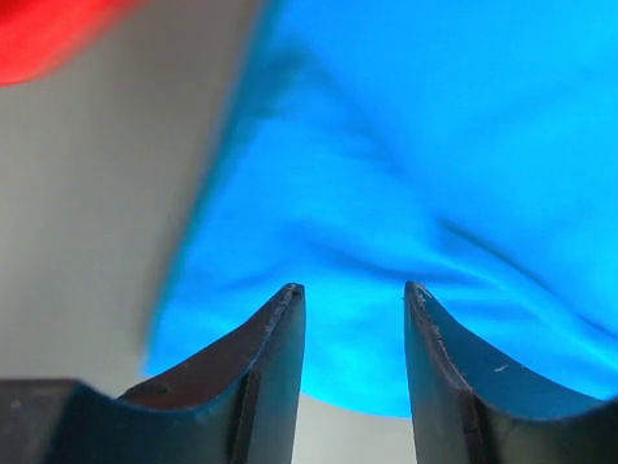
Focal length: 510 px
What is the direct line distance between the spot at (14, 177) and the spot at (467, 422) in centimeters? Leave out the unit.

20.9

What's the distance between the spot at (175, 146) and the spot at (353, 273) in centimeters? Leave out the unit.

10.3

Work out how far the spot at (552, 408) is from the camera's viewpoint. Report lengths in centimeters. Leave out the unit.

6.5

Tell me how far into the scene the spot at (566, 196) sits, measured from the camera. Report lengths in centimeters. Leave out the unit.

26.7

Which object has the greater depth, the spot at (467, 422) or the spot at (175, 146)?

spot at (175, 146)

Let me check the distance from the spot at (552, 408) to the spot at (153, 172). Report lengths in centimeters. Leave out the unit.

19.2

